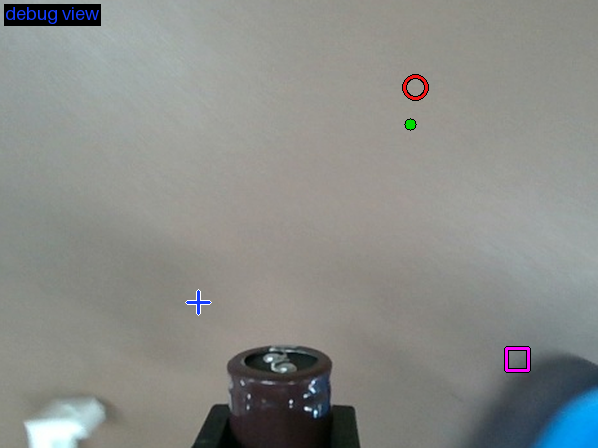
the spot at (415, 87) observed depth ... 9.6 inches
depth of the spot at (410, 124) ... 9.7 inches
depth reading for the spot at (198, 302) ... 10.1 inches
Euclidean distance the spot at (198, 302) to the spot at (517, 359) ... 6.7 inches
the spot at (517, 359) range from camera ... 10.1 inches
